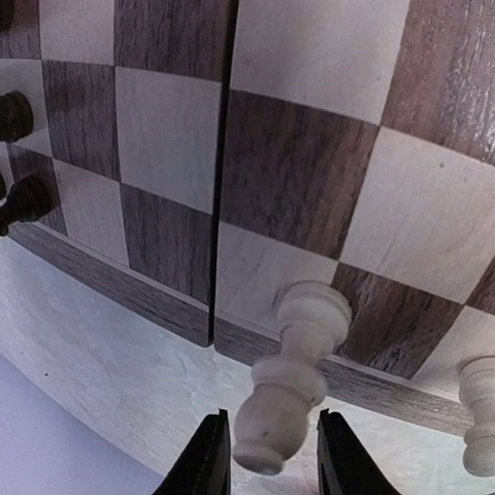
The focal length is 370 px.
Q: Is the chessboard at <394, 154> within a radius of 10 cm around the gripper fingertips? (yes/no)
A: Yes
Q: Is the small cream wooden pawn at <314, 314> within a radius of 2 cm around the gripper fingertips? (yes/no)
A: No
